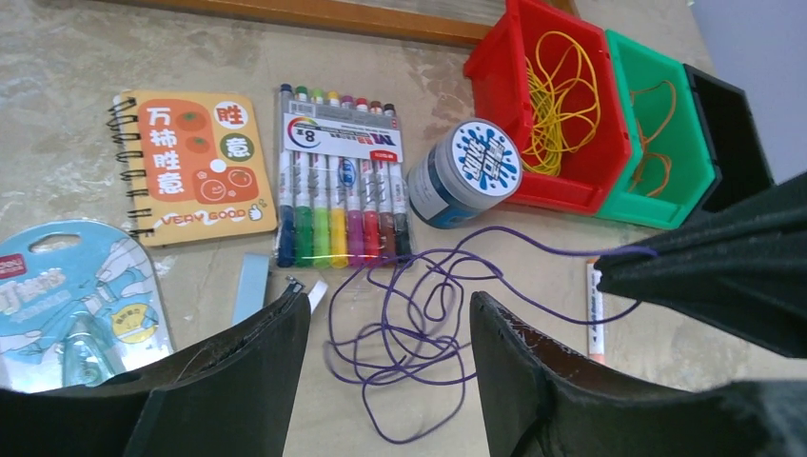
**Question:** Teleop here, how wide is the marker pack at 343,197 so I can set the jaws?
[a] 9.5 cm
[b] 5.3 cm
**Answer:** a

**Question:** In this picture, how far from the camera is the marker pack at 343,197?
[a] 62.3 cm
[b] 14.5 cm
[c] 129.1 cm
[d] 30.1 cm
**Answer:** d

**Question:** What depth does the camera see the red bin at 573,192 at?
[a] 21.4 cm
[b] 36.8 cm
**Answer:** b

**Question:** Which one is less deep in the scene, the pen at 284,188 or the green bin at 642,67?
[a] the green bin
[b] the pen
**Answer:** b

